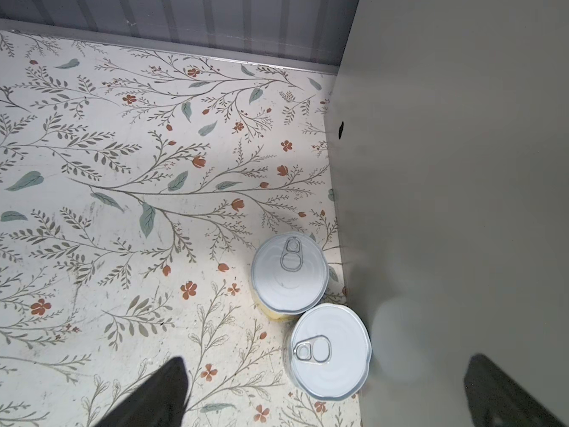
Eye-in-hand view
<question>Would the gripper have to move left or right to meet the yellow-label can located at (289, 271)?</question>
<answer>Left</answer>
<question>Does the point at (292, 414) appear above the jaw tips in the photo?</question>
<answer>Nope</answer>
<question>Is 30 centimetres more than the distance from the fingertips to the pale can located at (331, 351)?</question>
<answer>Yep</answer>
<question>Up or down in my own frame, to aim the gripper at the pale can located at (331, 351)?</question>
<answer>Down</answer>
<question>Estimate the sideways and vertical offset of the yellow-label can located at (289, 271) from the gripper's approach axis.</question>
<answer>3.3 centimetres to the left, then 8.5 centimetres down</answer>
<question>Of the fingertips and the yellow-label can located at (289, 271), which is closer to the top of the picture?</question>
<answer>The yellow-label can located at (289, 271)</answer>
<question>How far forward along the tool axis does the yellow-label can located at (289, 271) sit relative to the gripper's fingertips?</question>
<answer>~15.9 centimetres</answer>
